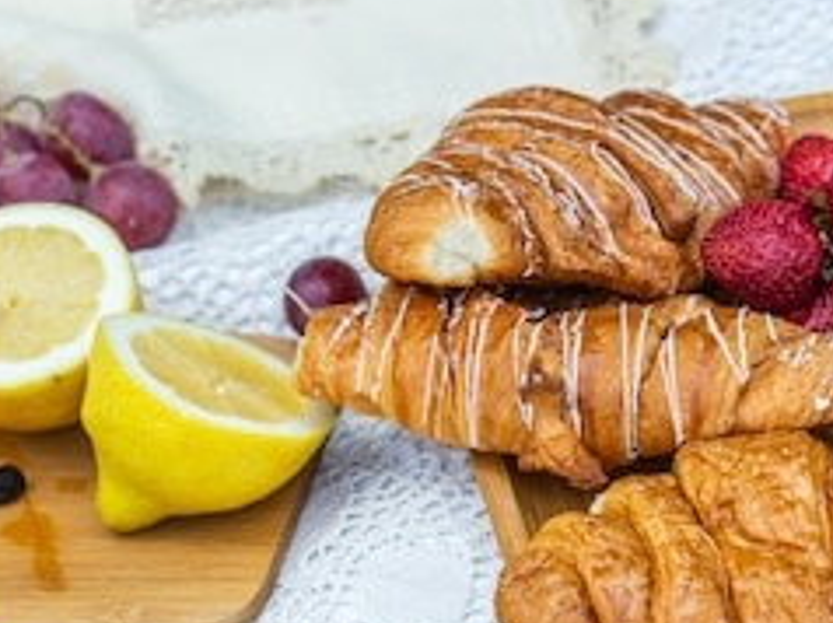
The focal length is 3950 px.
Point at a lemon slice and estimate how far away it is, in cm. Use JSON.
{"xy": [190, 421], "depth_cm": 115.2}
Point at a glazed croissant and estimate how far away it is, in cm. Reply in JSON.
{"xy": [582, 376], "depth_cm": 114.0}
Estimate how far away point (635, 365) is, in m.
1.137
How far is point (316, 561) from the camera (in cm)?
119.7
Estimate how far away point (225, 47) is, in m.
1.406
